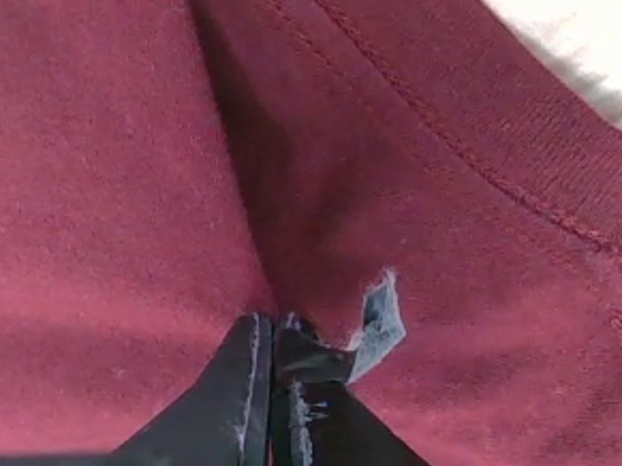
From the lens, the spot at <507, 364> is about 15.7 centimeters away.
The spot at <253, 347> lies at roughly 12.4 centimeters from the camera.
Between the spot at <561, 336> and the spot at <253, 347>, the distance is 6.0 centimeters.
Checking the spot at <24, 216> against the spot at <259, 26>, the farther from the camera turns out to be the spot at <24, 216>.
